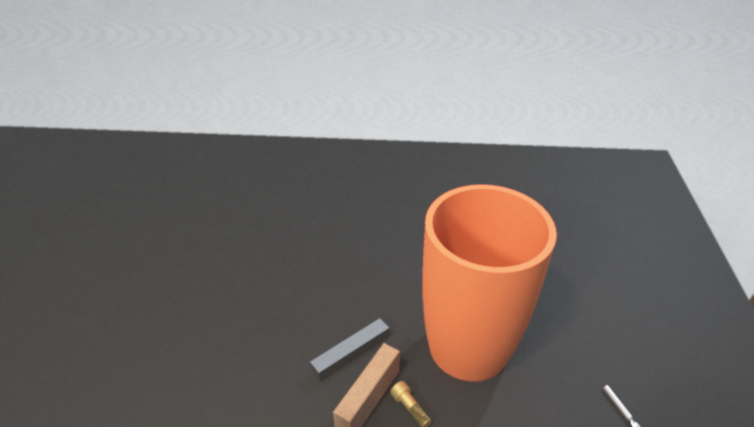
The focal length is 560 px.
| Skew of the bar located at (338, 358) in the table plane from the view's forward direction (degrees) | 52 |
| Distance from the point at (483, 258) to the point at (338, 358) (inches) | 5.0 |
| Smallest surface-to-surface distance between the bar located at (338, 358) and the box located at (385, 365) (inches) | 0.6 |
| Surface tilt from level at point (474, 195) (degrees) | 90 |
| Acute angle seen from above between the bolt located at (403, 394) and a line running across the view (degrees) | 56 |
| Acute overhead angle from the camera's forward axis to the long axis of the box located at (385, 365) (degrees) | 32 |
